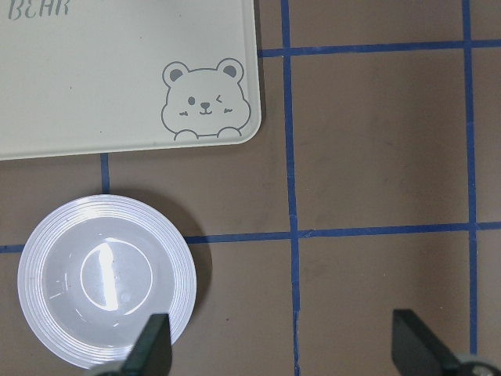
tool tip to the plate located at (106, 262):
38 cm
